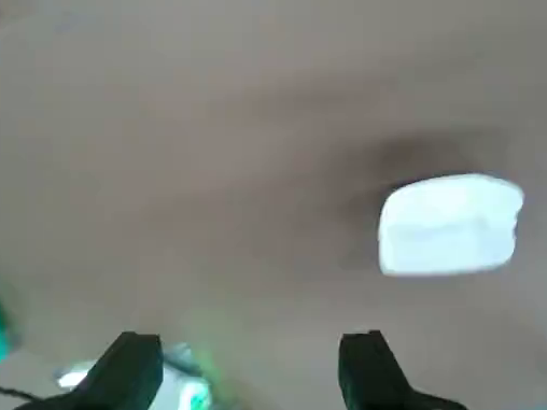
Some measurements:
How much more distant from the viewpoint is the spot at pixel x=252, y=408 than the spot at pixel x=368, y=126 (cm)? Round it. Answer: By about 21 centimetres.
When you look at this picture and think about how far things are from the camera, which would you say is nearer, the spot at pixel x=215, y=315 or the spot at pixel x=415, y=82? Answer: The spot at pixel x=415, y=82, I think.
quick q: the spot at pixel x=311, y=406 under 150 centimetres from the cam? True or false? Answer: true
